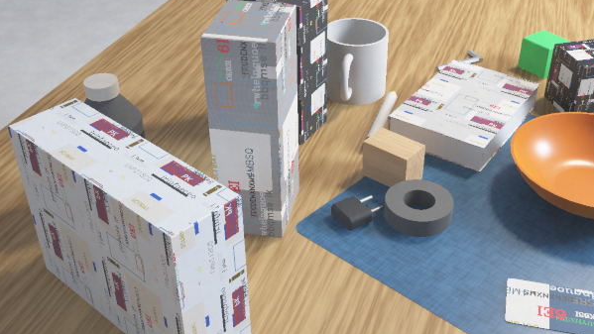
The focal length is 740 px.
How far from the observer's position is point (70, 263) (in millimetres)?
629

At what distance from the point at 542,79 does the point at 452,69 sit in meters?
0.137

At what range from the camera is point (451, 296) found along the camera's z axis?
25.12 inches

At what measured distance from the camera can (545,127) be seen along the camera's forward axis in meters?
0.798

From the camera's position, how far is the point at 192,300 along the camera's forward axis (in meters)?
0.522

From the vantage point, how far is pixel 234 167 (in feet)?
2.197

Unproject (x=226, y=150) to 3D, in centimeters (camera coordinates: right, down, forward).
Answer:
(-6.2, -1.5, 66.0)

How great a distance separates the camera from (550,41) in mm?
953

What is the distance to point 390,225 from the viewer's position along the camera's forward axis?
0.718 meters

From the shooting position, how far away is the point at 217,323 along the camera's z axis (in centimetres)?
55.5

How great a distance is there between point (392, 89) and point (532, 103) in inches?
6.89

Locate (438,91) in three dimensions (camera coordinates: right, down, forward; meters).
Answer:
(0.169, -0.090, 0.870)

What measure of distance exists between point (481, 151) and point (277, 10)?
0.914ft

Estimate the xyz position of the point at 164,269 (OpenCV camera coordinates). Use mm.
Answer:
(-89, 69, 507)

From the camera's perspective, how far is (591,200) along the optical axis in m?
0.738
